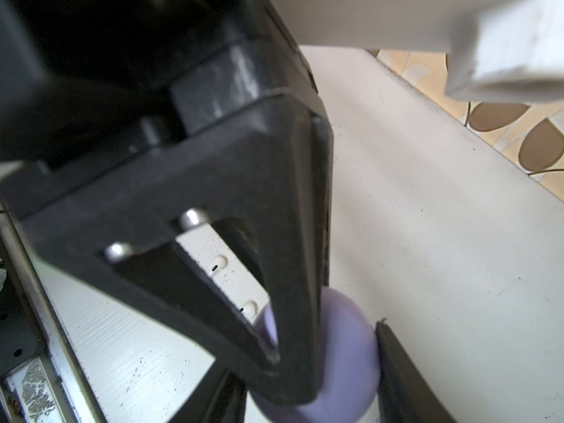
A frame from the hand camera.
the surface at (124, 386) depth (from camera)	26 cm.
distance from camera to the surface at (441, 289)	32 cm.
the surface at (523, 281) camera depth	33 cm.
